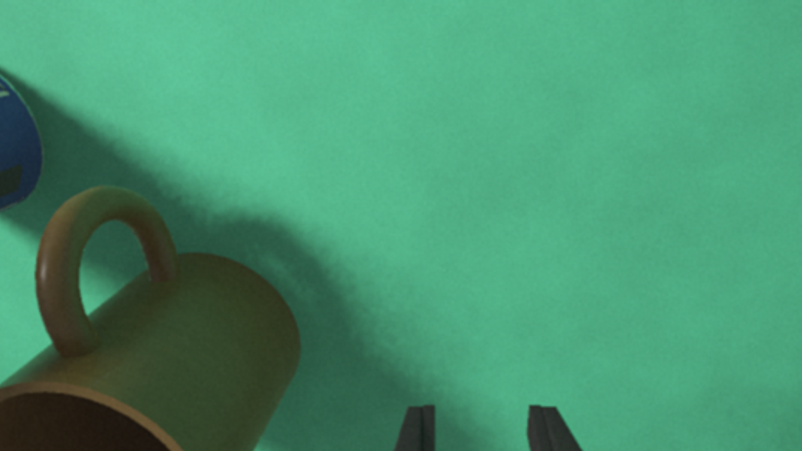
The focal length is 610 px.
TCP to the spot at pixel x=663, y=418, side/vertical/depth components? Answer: Right: 7.7 cm; down: 7.0 cm; forward: 8.2 cm.
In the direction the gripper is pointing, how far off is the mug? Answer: 3.6 cm.
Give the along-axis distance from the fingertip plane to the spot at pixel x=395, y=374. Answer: 9.3 cm.
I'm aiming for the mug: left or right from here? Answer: Left.
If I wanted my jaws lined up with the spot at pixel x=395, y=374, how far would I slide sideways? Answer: Left: 2.3 cm.
